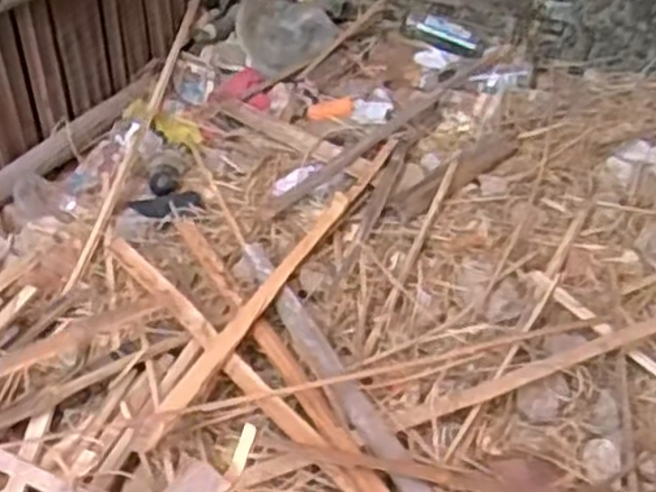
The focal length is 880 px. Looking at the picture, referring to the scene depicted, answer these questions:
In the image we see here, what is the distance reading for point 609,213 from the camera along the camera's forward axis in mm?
1323

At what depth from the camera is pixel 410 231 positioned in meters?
1.277

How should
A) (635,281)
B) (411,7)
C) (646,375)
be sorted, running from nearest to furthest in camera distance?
1. (646,375)
2. (635,281)
3. (411,7)

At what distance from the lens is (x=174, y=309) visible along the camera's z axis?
3.614 ft

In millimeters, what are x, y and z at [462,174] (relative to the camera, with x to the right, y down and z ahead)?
(216, -115, 1413)

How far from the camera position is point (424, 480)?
929 mm

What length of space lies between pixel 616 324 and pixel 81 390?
0.663m

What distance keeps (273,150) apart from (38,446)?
655 mm

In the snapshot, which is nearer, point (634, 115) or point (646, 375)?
point (646, 375)

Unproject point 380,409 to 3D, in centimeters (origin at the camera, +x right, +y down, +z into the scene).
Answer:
(6.0, 18.9, 101.7)

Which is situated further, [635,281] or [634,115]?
[634,115]

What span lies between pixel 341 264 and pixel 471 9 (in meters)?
0.791

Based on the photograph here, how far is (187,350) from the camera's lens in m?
1.065

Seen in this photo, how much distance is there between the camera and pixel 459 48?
176.0 cm

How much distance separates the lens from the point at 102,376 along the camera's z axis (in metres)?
1.044

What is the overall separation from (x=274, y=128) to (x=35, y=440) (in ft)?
2.331

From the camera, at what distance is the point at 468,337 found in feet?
3.645

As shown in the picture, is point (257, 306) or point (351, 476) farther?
point (257, 306)

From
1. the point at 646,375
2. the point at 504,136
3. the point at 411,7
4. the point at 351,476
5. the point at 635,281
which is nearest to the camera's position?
the point at 351,476

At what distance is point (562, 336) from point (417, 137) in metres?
0.479

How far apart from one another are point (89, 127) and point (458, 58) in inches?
28.66

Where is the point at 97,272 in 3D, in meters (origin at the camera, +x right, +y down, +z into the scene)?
(-0.319, 0.036, 1.213)

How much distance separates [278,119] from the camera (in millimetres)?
1520
